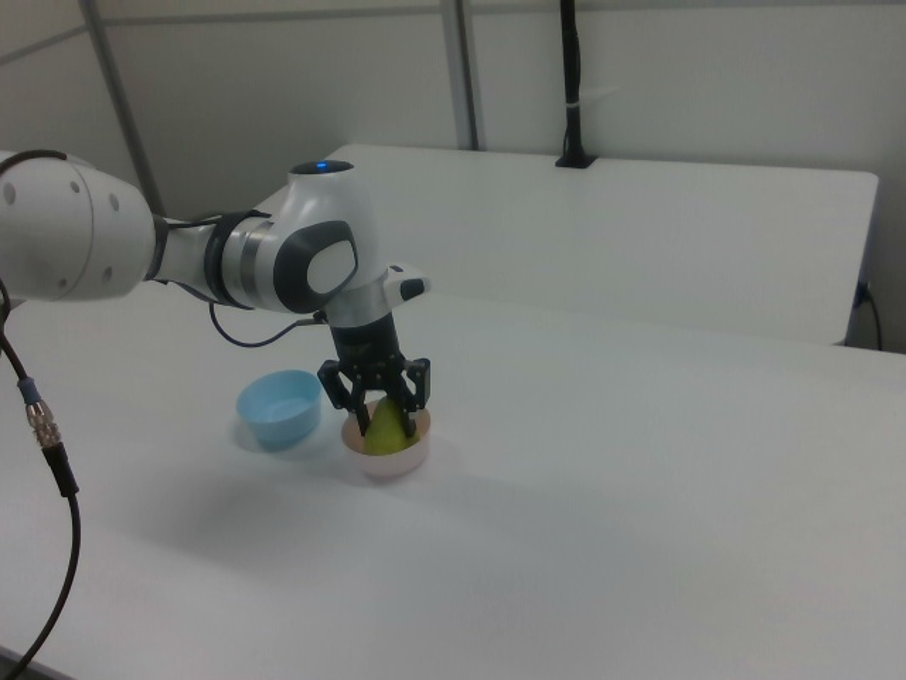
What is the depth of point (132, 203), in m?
0.678
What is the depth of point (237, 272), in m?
0.863
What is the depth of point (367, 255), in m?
0.940
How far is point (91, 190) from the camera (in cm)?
65.0
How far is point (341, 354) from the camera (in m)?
1.000
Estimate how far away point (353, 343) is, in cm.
98.2
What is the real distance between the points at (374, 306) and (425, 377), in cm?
11.8
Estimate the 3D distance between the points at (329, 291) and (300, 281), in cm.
3.7
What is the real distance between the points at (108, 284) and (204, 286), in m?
0.227
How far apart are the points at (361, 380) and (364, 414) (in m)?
0.069
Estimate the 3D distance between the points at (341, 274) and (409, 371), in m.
0.186
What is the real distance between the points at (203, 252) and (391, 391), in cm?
27.9
